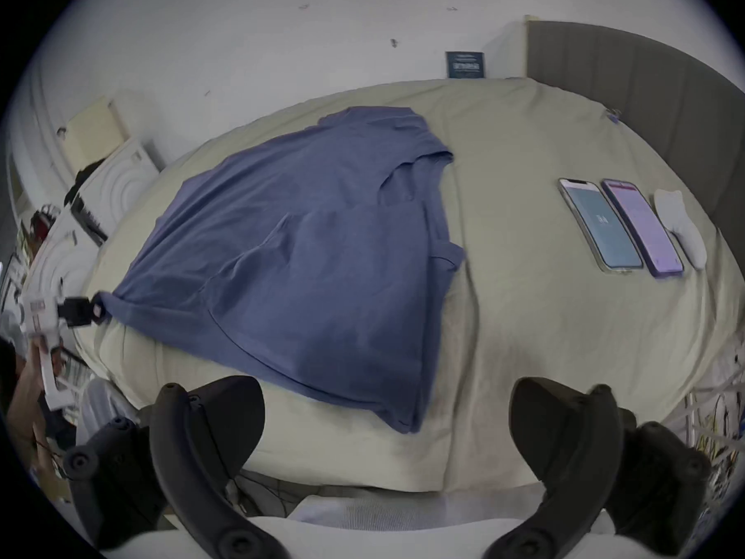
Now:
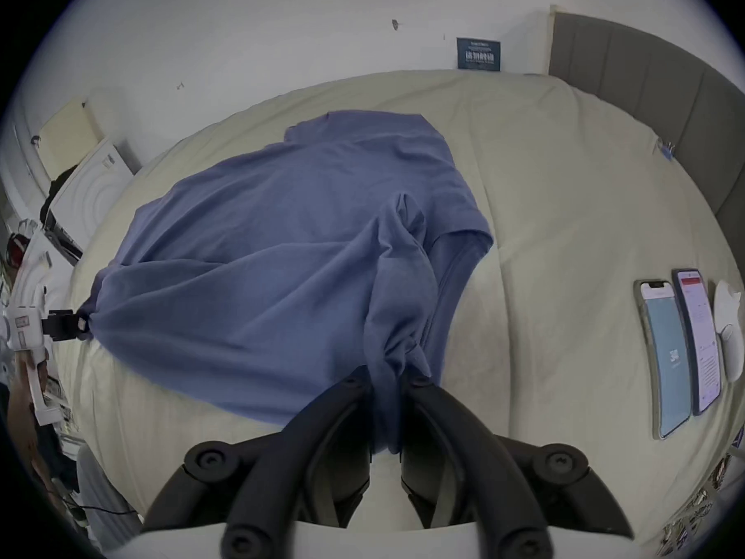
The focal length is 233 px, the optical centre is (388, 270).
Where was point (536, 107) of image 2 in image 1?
[499, 97]
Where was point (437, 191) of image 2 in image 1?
[416, 139]
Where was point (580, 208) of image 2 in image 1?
[513, 145]
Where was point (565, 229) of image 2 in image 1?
[498, 153]
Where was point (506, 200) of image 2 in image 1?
[460, 143]
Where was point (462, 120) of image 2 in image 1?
[440, 109]
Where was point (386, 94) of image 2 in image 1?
[388, 97]
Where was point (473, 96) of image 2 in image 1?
[452, 94]
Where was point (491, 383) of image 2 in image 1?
[446, 210]
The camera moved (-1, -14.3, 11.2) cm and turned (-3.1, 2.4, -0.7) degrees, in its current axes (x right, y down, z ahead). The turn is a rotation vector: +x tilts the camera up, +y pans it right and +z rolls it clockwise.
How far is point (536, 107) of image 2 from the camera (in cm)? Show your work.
In image 1: (499, 97)
Lens distortion: too large to triangulate
Estimated depth ≈ 30.2 cm
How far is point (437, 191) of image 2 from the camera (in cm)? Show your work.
In image 1: (416, 139)
Lens distortion: too large to triangulate
Estimated depth ≈ 18.9 cm
